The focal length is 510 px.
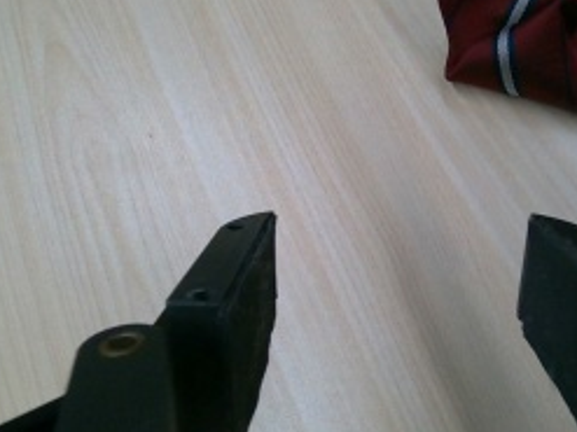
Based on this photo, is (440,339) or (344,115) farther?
(344,115)

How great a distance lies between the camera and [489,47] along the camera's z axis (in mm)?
157

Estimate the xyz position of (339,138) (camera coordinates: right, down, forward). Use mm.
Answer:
(19, -28, 184)

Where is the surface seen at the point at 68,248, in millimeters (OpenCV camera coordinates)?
(-82, 12, 203)

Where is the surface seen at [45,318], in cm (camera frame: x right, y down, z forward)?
(-8.9, 3.8, 20.0)

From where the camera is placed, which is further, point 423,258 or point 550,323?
point 423,258

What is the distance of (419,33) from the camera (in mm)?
183

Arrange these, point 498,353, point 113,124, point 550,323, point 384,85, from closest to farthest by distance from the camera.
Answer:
1. point 550,323
2. point 498,353
3. point 384,85
4. point 113,124

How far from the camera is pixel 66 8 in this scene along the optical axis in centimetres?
22.5

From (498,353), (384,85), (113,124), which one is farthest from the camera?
(113,124)

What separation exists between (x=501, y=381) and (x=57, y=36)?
0.219m

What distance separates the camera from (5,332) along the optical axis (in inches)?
7.99

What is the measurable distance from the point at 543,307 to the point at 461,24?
10.8 centimetres

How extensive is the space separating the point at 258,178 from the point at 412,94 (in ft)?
0.210

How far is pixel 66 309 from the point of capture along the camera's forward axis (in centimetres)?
19.9

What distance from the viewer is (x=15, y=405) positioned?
196 millimetres

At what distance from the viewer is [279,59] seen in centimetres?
19.5

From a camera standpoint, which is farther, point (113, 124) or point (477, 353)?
point (113, 124)

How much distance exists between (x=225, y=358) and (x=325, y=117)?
0.421 feet

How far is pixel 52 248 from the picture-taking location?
205mm

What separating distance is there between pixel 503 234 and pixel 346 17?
10.0 centimetres

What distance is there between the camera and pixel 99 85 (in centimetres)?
21.3

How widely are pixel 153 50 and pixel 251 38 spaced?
0.041 m
